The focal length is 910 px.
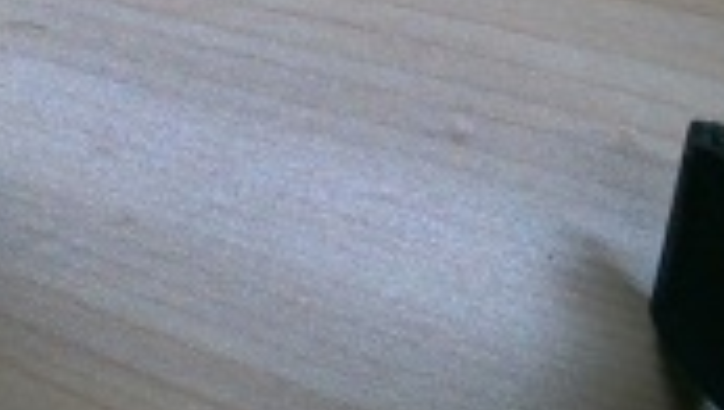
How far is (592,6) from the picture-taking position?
124 millimetres

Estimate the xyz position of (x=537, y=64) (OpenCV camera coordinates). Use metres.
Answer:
(0.022, -0.018, 0.119)

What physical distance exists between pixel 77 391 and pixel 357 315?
0.103 ft

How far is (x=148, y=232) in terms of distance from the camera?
4.04 inches

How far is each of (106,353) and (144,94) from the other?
0.032m

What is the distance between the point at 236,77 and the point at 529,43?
38 mm

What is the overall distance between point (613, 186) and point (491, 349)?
2.6cm

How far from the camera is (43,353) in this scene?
0.096 meters

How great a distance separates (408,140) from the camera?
11.2cm

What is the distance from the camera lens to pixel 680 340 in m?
0.104

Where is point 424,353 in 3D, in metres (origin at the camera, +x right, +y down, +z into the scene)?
(0.006, 0.016, 0.103)

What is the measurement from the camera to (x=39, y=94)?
0.350 feet

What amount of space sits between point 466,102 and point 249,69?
27mm

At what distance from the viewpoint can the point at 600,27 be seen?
0.123 meters

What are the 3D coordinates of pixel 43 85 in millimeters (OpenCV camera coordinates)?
(-39, -15, 107)

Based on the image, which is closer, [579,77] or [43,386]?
[43,386]

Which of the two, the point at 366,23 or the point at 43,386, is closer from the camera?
the point at 43,386

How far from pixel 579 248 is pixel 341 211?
27 mm

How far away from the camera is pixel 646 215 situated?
0.114m

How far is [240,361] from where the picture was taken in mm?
99
